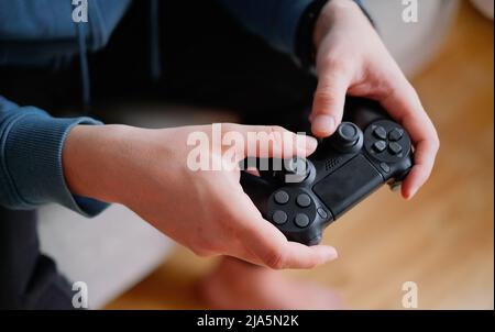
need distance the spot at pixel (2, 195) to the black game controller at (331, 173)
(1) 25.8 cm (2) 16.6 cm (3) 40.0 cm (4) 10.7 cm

(1) 25.8 cm

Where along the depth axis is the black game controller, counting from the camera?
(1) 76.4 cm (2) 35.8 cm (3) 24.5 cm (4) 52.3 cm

(1) 76.4 cm

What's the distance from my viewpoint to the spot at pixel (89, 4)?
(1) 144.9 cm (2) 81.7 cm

(2) 81.7 cm

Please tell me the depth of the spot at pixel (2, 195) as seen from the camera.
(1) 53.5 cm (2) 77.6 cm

(2) 77.6 cm

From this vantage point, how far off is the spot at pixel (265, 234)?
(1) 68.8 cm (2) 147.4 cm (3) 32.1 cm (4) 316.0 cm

(1) 68.8 cm

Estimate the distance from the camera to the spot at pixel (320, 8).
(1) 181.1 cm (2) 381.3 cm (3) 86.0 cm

(3) 86.0 cm

